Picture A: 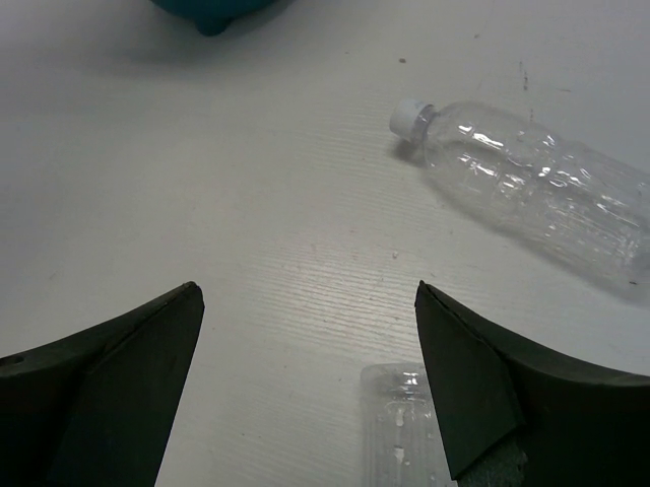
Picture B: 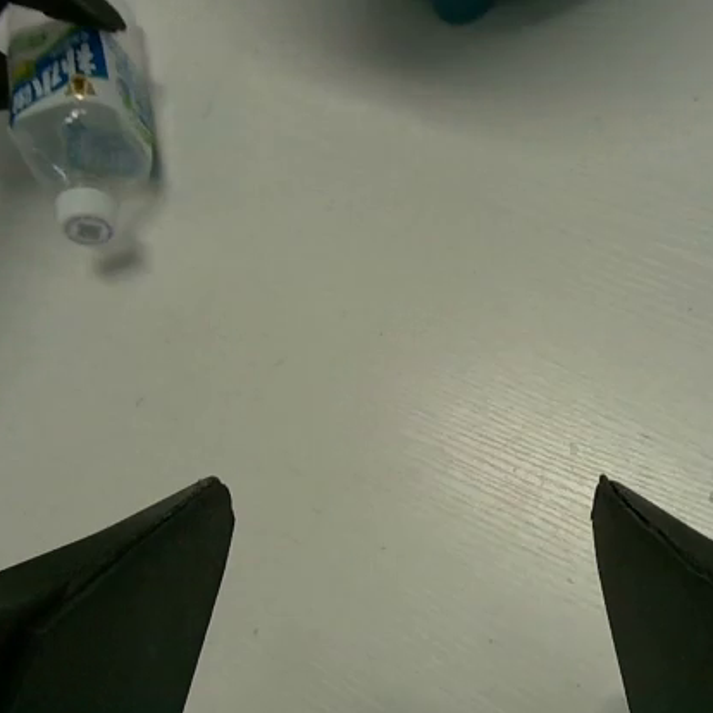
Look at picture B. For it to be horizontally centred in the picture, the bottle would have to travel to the right.
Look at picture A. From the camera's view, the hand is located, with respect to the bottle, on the left.
